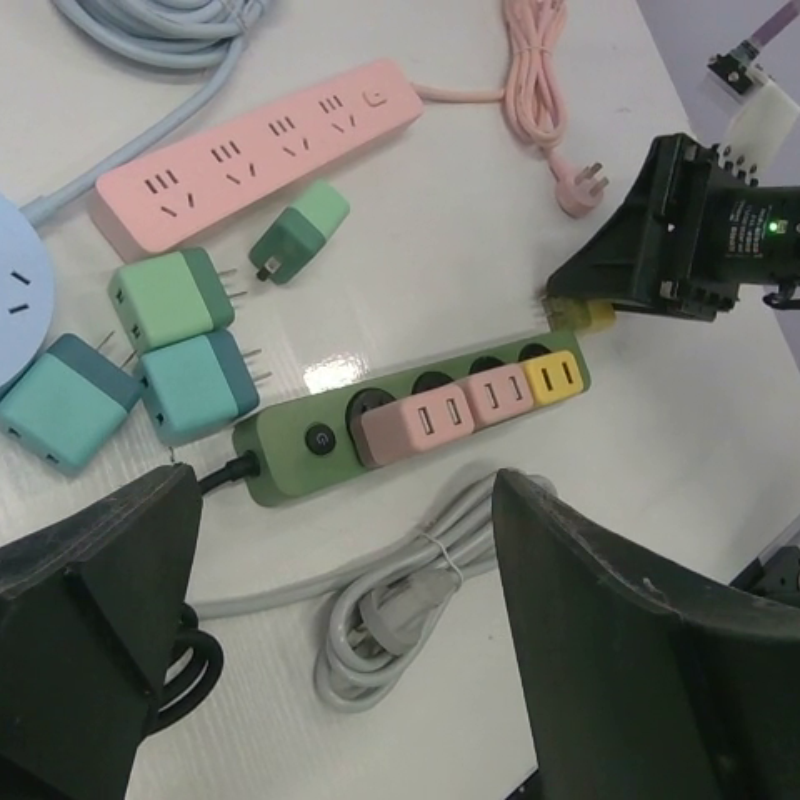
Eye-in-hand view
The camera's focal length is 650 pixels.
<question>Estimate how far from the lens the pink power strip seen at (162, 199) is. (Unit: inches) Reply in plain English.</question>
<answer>The distance from the camera to the pink power strip seen at (162, 199) is 12.1in.</answer>
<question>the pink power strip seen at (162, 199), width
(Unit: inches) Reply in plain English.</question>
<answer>The physical width of the pink power strip seen at (162, 199) comes out to 1.7in.</answer>
